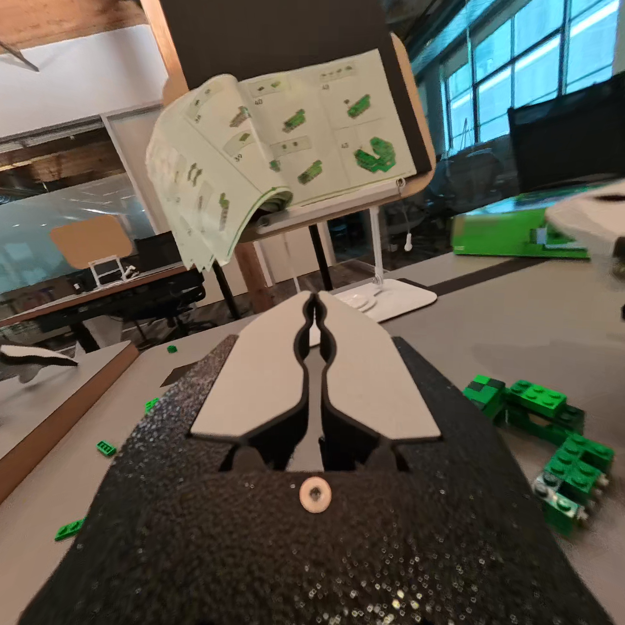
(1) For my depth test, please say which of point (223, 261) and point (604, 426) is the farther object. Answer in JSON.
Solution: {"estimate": "point (223, 261)"}
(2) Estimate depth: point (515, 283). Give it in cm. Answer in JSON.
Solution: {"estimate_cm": 36}
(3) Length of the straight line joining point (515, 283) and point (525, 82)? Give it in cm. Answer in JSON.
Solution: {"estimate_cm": 566}
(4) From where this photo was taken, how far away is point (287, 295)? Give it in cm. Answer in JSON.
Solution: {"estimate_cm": 315}
